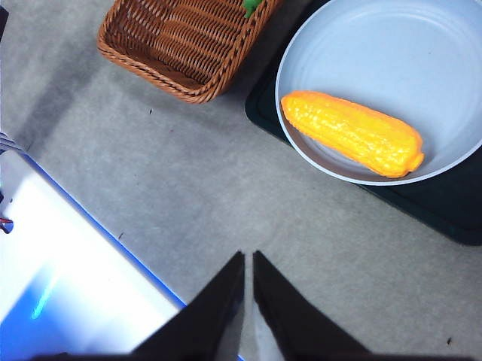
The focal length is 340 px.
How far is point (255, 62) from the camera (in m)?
0.395
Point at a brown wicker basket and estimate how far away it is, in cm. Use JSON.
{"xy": [177, 41], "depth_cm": 43.0}
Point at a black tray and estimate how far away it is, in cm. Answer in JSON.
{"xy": [444, 211], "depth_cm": 29.0}
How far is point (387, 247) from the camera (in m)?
0.303
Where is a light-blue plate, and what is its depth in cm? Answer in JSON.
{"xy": [392, 45], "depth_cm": 33.4}
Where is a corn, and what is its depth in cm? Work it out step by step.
Location: (352, 133)
Endpoints: (285, 95), (421, 163)
Span in pixels = √((421 - 285)² + (163 - 95)²) = 152 px
Real span ≈ 13.6 cm
Distance from the camera = focal length × real span / span in pixels = 340 × 13.6 / 152 = 30.4 cm
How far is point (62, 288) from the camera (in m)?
0.421
